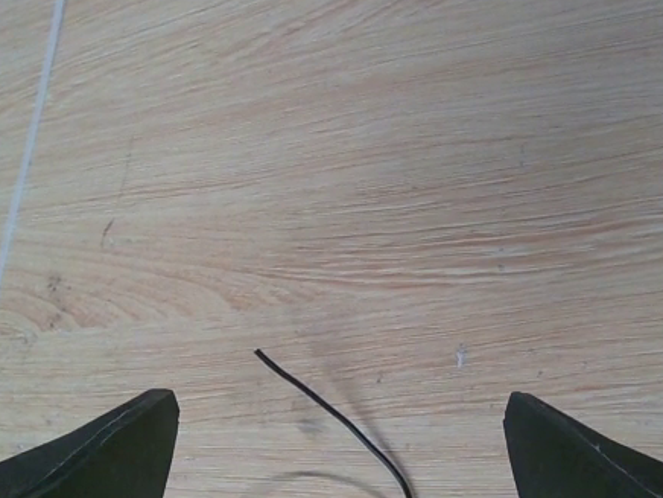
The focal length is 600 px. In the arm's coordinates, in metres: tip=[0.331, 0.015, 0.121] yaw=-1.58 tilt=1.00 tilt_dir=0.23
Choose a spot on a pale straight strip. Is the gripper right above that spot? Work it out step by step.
Pale straight strip: at (55, 37)
Where the gripper would land: (436, 397)
Offset right in the image ≈ -0.207 m
Offset up in the image ≈ 0.195 m
Image right, in the arm's axes = (cos(yaw), sin(yaw)) = (cos(-1.58), sin(-1.58)) = (-0.009, -1.000)
Image up, in the arm's axes = (-sin(yaw), cos(yaw)) = (1.000, -0.009)
Move = offset right · image right + offset up · image up = -0.207 · (-0.009, -1.000) + 0.195 · (1.000, -0.009) = (0.197, 0.205) m
Target = tip + move = (0.331, 0.015) + (0.197, 0.205) = (0.528, 0.220) m
Distance to move = √(0.197² + 0.205²) = 0.284 m
Lined up (within 0.02 m)? 0.284 ≥ 0.02, so no
